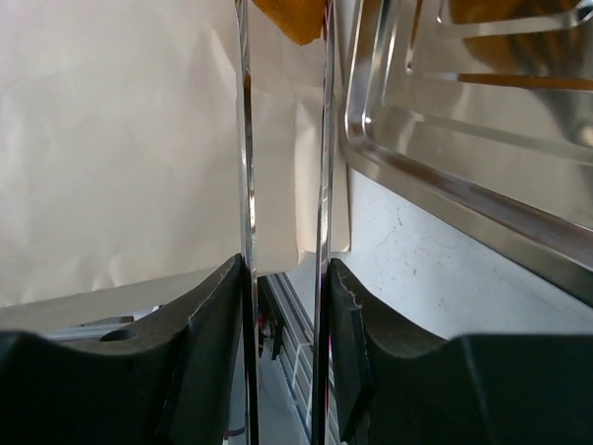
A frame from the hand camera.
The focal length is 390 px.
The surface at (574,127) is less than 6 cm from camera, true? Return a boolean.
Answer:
false
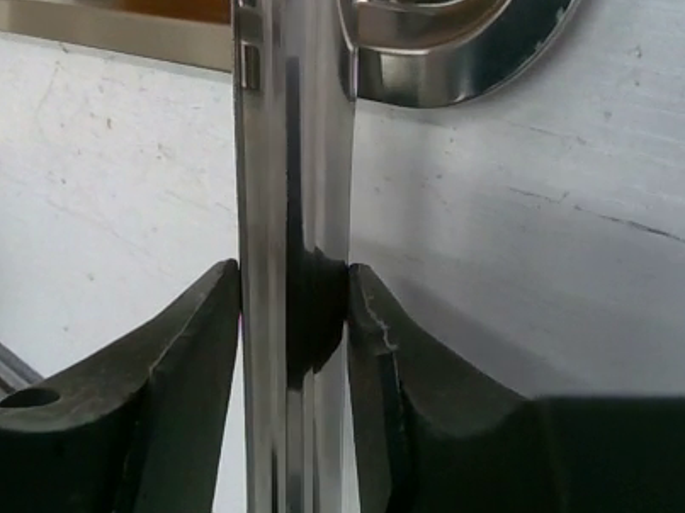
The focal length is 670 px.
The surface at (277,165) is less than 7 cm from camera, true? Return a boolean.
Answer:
false
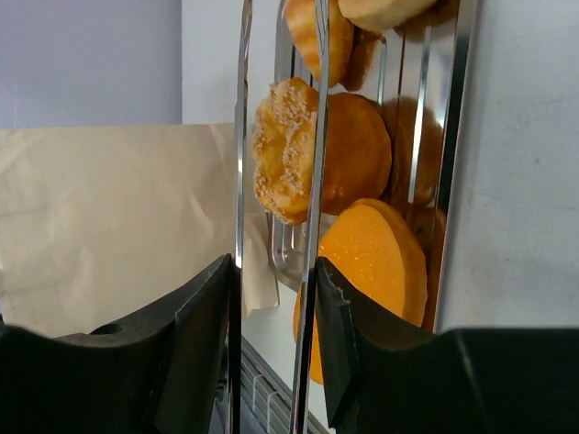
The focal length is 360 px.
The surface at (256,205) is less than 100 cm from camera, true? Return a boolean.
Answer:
true
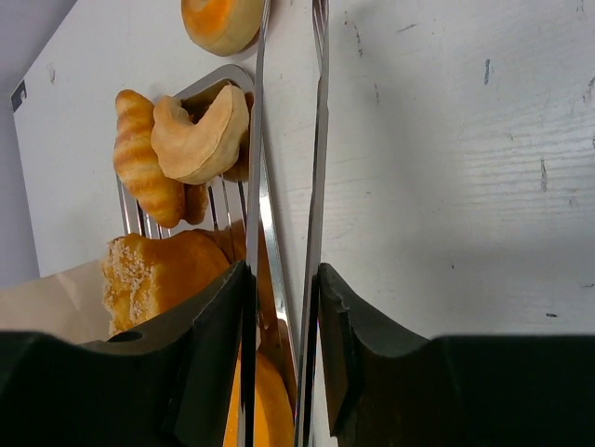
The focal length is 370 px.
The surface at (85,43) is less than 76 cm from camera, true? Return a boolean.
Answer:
true
